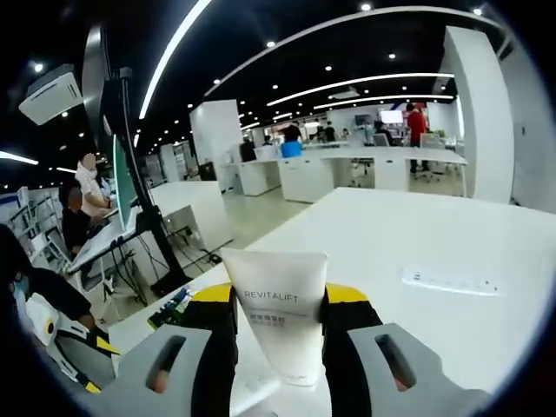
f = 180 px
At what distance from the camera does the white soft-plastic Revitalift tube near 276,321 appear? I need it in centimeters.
Around 9 cm.
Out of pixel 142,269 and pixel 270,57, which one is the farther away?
Farther: pixel 270,57
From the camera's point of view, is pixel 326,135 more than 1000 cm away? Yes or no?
no
